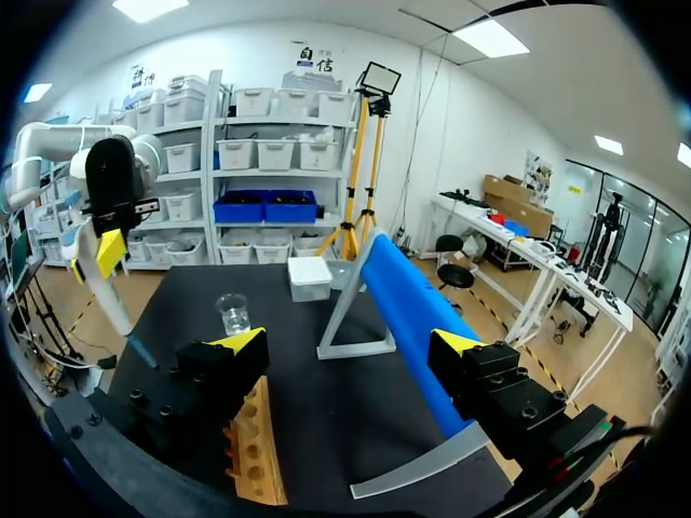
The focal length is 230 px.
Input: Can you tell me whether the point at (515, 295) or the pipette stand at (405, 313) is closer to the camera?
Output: the pipette stand at (405, 313)
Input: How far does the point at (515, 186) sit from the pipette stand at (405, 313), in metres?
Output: about 3.53 metres
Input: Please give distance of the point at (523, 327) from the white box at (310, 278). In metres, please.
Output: about 1.83 metres
